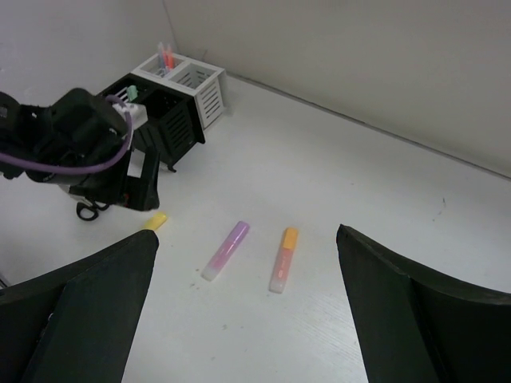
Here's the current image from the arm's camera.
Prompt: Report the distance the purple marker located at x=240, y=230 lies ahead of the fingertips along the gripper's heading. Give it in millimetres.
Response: Counting only the direction the gripper points, the purple marker located at x=240, y=230 is ahead of the jaw tips by 237mm.

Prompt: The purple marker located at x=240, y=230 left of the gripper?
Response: Yes

